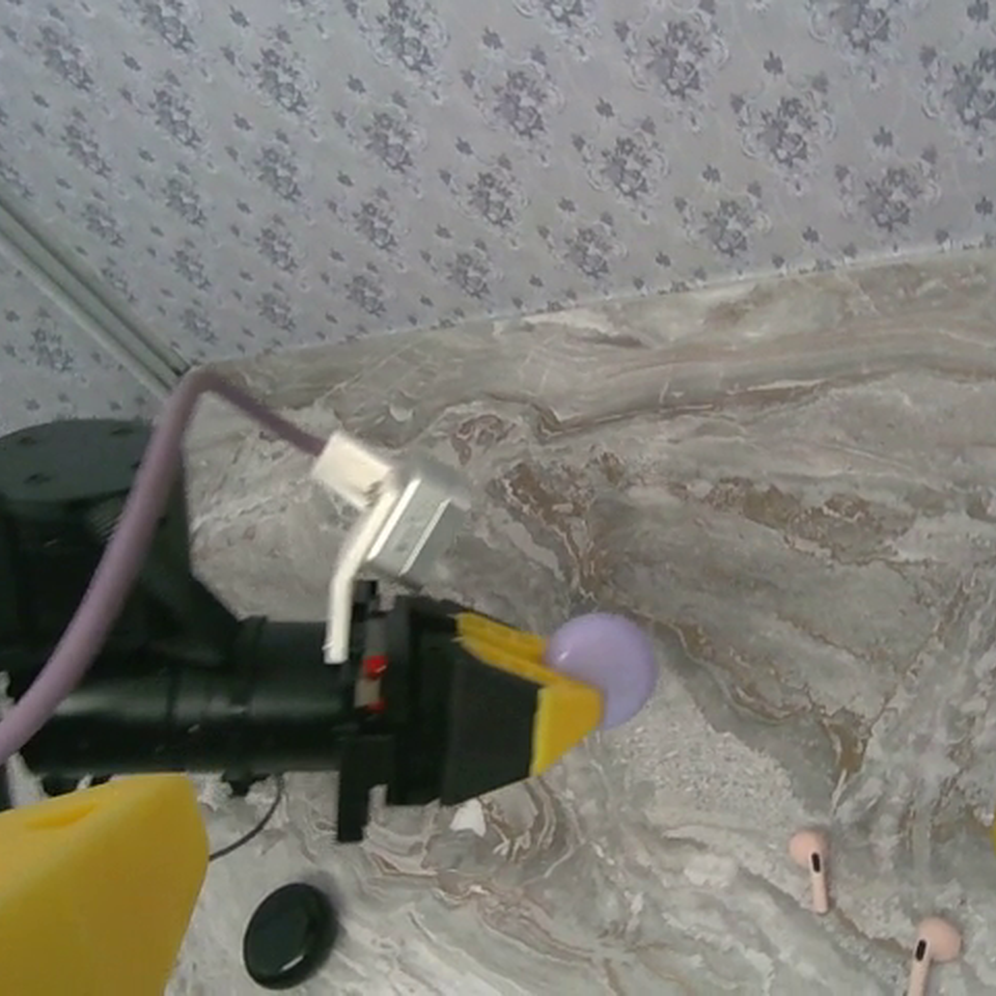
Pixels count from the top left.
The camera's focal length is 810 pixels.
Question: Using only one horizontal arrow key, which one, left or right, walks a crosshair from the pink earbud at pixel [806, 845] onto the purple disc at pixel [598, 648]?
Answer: Left.

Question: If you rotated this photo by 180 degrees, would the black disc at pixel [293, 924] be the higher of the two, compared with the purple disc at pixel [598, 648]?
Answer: Yes.

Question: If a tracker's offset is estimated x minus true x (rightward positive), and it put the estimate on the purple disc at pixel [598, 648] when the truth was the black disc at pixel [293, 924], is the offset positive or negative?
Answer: Positive.

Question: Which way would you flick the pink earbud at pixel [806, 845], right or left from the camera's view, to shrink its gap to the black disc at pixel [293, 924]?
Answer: Left.

